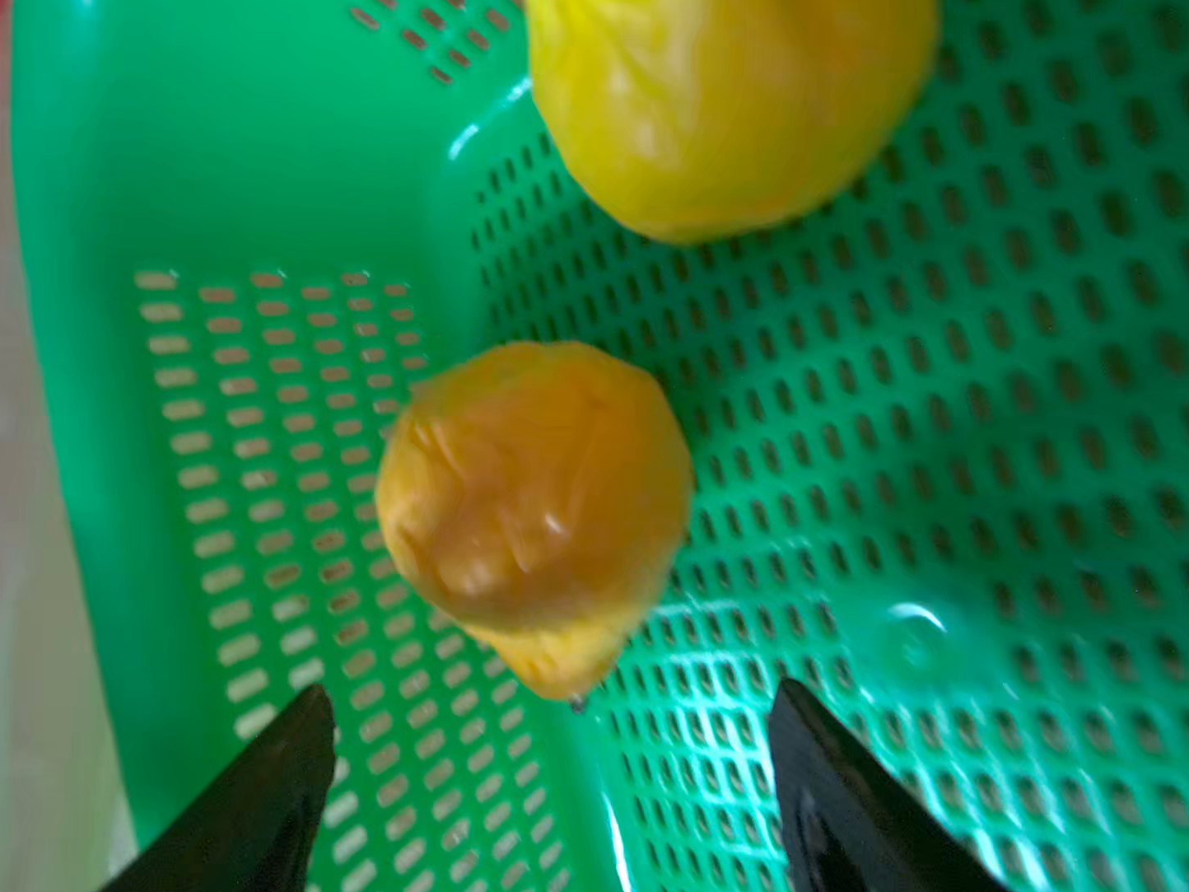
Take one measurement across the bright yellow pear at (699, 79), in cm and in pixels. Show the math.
Physical span ≈ 6.3 cm
Edge pixels: (533, 79), (925, 79)
Span in the image = 925 − 533 = 392 px
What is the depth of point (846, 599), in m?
0.123
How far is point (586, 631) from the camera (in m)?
0.107
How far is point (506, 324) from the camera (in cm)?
16.8
